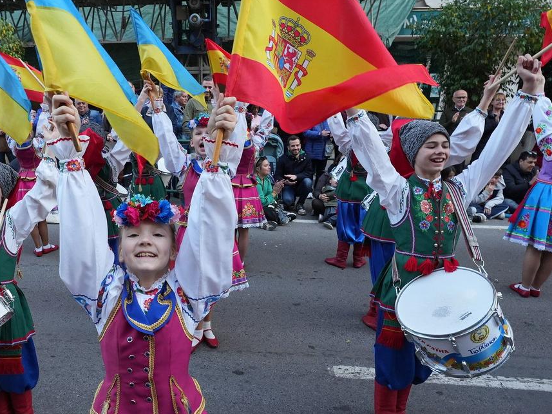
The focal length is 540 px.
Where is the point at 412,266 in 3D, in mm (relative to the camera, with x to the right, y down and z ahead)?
(803, 378, 3503)

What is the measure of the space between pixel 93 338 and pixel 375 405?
2.53 metres

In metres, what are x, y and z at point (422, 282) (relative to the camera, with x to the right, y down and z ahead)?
(0.81, 0.45, 3.29)

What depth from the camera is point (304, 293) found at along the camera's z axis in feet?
20.5

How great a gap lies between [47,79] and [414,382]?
2838mm

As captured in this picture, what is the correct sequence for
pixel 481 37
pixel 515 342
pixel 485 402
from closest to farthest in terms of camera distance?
pixel 485 402, pixel 515 342, pixel 481 37

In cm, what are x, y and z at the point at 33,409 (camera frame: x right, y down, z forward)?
(-179, 150, 367)

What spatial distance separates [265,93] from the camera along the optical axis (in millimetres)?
2515

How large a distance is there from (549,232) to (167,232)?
5229 millimetres

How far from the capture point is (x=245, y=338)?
201 inches

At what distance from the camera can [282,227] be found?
28.5ft

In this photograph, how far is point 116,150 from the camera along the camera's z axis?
19.6 feet

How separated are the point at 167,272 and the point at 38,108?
287 inches

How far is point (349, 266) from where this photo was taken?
718 centimetres

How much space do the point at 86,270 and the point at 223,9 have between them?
13.9 metres

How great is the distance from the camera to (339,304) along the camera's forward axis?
601cm

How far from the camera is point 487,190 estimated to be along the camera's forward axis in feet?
32.3

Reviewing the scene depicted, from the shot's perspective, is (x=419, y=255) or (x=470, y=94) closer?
(x=419, y=255)

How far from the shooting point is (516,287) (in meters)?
6.50

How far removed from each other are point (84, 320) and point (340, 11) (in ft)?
12.5

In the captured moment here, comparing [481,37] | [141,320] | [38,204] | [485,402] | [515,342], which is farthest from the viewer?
[481,37]

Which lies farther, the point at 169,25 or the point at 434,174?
the point at 169,25

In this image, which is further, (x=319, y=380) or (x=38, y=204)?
(x=319, y=380)
